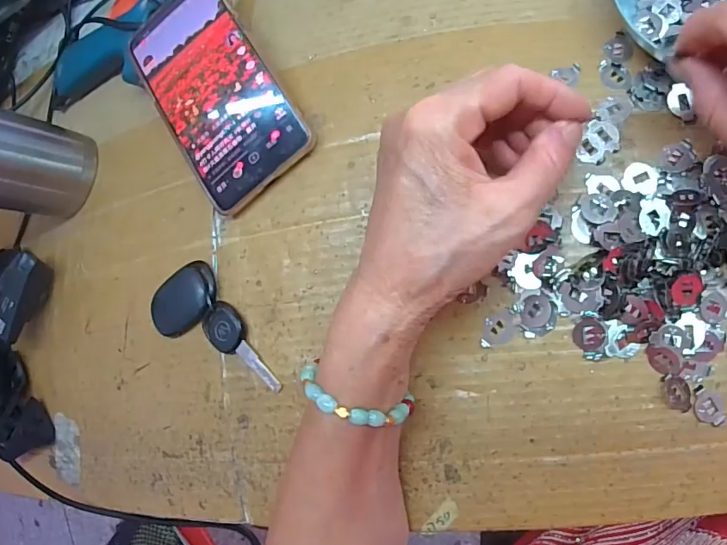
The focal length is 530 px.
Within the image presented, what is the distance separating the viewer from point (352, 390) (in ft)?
0.719

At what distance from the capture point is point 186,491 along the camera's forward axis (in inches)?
13.25

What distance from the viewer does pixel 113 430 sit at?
0.365 metres

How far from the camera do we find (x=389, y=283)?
0.207 meters

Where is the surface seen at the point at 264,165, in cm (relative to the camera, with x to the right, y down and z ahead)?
(-6.1, -6.4, 31.1)

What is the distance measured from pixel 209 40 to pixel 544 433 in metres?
0.311

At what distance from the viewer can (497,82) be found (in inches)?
7.92

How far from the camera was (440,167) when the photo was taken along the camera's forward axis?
198mm

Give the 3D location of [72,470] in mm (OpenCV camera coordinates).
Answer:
(-262, 144, 384)

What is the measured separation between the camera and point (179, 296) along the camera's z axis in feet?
1.097

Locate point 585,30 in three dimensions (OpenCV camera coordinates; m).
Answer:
(0.112, -0.143, 0.261)

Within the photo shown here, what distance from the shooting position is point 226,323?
0.316m

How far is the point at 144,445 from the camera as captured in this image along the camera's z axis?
0.353 meters
